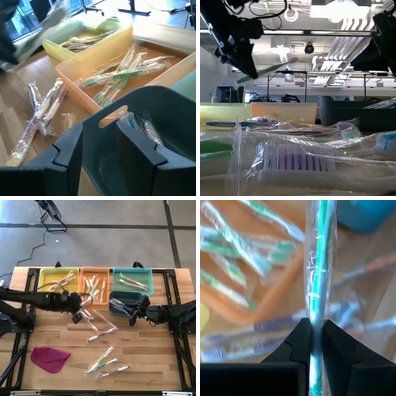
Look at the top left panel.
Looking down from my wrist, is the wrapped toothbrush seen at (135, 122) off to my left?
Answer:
no
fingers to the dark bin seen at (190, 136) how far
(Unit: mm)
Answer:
166 mm
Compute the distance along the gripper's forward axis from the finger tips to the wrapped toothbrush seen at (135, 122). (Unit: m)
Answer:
0.095 m
